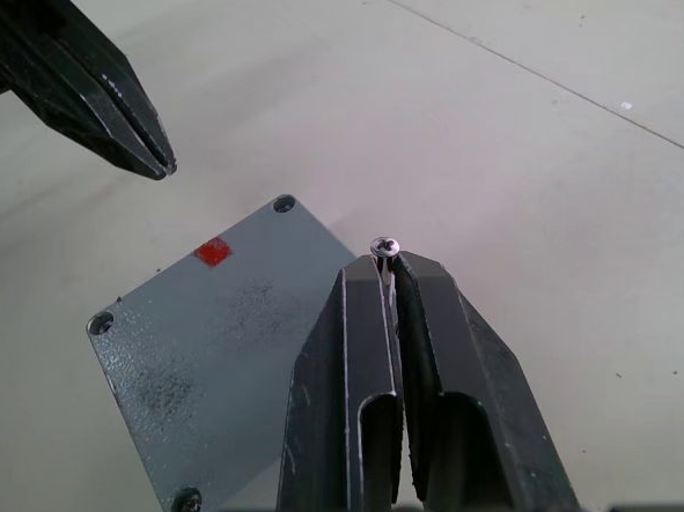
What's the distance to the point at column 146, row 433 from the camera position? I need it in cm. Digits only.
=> 11.4
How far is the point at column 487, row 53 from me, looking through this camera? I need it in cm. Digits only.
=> 28.0
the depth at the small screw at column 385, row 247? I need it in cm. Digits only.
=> 10.8
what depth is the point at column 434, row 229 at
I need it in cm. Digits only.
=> 20.2
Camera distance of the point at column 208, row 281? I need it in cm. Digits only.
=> 13.8
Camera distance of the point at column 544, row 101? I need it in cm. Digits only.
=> 24.6
